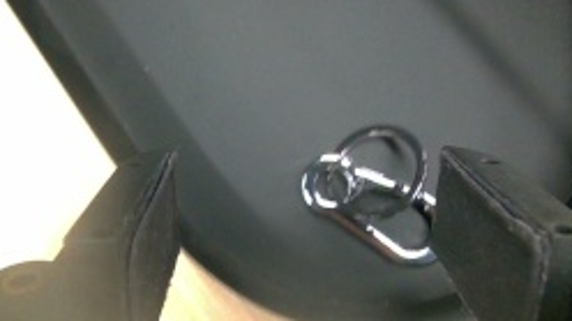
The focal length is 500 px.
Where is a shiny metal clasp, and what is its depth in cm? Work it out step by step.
Location: (349, 192)
Edges: (357, 235), (417, 142)
Size in the image = √((417 - 357)² + (235 - 142)²) = 111 px
Actual size ≈ 3.6 cm
Distance from the camera = focal length · actual size / size in the image = 500 · 3.6 / 111 = 16.2 cm
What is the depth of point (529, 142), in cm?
15.9
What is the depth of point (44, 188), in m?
0.17
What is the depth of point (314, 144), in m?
0.16
